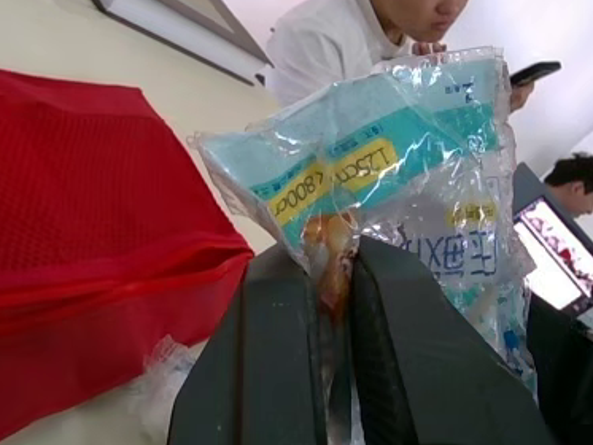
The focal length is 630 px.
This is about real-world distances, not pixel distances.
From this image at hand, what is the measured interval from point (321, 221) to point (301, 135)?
15 millimetres

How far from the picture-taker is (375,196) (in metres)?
0.105

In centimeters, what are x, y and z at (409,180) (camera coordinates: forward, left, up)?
(10.6, -1.9, 0.7)

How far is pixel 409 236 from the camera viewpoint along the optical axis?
0.106m

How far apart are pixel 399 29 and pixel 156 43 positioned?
1.874ft

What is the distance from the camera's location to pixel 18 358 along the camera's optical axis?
7.57 inches

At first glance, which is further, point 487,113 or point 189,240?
point 189,240

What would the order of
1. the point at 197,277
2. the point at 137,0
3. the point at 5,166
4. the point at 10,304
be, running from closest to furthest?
1. the point at 10,304
2. the point at 5,166
3. the point at 197,277
4. the point at 137,0

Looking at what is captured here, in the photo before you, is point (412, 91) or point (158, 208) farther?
point (158, 208)

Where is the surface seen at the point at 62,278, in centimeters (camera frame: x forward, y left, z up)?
(22.2, 8.5, -2.1)

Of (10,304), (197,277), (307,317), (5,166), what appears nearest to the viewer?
(307,317)

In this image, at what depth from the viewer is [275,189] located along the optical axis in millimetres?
100

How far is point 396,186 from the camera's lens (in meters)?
0.106

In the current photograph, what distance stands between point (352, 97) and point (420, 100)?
0.012 metres

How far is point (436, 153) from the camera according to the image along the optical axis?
10.8cm

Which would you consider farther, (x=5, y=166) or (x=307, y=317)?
(x=5, y=166)

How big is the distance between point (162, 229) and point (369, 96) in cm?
22.7

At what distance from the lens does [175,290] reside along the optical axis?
28.3 centimetres

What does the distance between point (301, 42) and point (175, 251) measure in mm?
773

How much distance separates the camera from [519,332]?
0.114 metres

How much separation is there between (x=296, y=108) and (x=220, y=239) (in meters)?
0.247

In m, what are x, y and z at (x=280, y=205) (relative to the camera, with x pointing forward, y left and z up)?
(0.099, 0.003, 0.003)

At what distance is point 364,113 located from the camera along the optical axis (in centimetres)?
10.6
